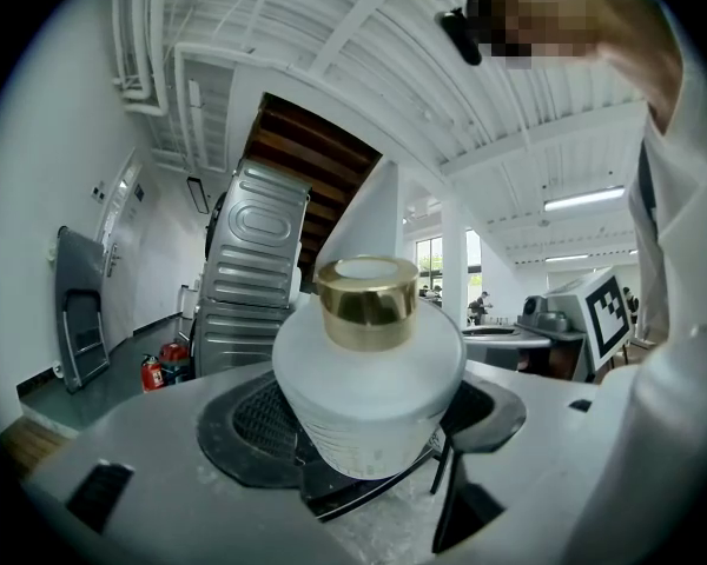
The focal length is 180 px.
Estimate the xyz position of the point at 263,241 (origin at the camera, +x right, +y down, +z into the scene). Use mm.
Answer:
(-505, -224, 925)

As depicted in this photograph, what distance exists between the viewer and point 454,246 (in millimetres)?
1831

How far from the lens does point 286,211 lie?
3.278 feet

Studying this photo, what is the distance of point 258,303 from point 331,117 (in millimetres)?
1485

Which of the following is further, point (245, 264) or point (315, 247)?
point (315, 247)

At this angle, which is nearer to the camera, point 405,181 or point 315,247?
point 405,181

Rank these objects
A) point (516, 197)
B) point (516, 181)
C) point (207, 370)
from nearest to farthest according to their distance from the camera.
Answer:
1. point (207, 370)
2. point (516, 181)
3. point (516, 197)

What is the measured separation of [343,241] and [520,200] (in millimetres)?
2730

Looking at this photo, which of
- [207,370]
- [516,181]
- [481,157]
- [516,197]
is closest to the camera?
[207,370]

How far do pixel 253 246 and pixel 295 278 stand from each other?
0.989ft

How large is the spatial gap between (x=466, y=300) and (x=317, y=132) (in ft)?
7.462

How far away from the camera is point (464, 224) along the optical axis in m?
1.900

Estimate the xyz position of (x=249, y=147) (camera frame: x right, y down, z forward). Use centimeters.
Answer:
(-96.7, -121.4, 124.9)

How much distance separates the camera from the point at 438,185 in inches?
68.79

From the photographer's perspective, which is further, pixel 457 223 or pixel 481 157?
pixel 457 223

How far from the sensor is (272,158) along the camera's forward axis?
1451 millimetres

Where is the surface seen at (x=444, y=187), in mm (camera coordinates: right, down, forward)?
(1059, -1107, 1763)

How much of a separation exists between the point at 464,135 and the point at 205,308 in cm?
245.2

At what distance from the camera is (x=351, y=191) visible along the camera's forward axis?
1.923 meters

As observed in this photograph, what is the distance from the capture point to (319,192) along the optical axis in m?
1.805

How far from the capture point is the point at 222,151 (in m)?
1.641

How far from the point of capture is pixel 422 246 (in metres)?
5.624

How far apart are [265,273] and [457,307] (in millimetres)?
1803
